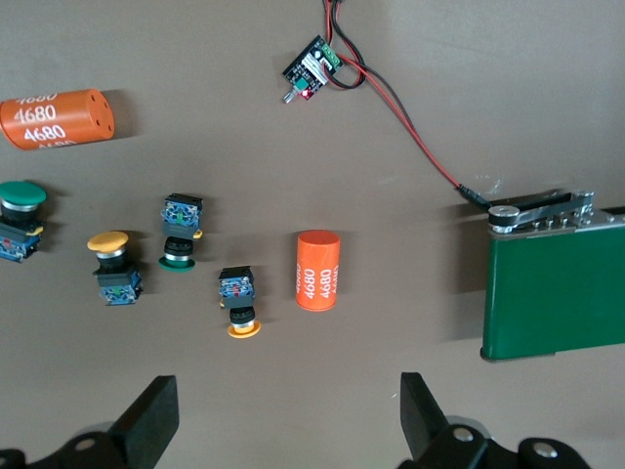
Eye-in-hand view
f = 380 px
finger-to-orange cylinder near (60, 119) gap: 32.1 cm
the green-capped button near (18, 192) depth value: 37.2 cm
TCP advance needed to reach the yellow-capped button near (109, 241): 23.5 cm
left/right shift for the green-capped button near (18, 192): left 28.5 cm
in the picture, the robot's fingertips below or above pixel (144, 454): above
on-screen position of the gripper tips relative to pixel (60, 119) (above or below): below
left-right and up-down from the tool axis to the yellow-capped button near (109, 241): left 20.6 cm, then up 3.9 cm
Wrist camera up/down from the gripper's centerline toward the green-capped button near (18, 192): up
